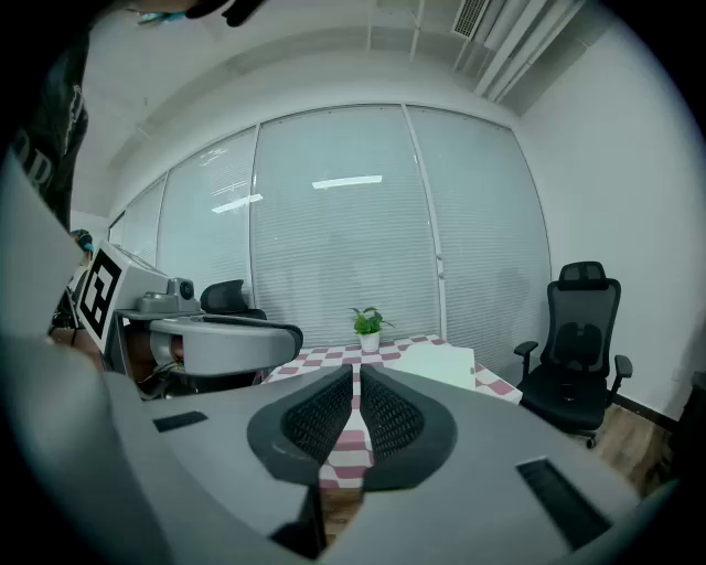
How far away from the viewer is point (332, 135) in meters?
0.902

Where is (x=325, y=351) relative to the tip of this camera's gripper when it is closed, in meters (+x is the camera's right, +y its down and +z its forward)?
(-0.147, 0.315, 0.727)

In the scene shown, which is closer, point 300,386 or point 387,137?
point 300,386

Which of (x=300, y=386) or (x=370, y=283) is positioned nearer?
(x=300, y=386)

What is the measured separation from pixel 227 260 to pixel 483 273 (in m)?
1.624

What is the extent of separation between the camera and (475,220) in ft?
2.984

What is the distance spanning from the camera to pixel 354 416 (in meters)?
0.370

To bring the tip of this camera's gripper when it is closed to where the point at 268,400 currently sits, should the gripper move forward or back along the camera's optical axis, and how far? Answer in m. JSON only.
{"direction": "back", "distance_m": 0.048}

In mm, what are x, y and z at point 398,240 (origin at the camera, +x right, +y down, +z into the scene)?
(246, -235, 910)

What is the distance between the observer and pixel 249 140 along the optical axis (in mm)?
899

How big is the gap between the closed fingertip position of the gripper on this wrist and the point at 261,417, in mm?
66

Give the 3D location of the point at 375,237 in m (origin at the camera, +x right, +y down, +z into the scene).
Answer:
(0.113, -0.244, 0.906)

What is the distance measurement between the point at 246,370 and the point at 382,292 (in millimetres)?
860

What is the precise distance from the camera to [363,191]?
904 mm

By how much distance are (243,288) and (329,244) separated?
0.583 meters

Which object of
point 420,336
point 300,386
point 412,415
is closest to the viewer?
point 412,415

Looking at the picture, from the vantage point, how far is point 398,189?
0.907 metres

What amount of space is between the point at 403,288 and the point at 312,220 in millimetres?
642

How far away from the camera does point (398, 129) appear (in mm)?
905

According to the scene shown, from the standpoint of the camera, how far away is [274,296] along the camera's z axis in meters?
0.905

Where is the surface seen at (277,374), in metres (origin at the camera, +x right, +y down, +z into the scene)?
(-0.321, 0.384, 0.601)

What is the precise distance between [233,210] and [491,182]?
181.0cm

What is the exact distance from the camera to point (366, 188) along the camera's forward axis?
904mm

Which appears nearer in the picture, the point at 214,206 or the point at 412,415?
the point at 412,415

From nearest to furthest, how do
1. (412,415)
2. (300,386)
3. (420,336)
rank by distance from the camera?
(412,415)
(300,386)
(420,336)

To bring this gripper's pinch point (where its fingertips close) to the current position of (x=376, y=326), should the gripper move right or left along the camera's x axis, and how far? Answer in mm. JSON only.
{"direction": "right", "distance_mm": 111}

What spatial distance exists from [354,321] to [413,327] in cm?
34.0
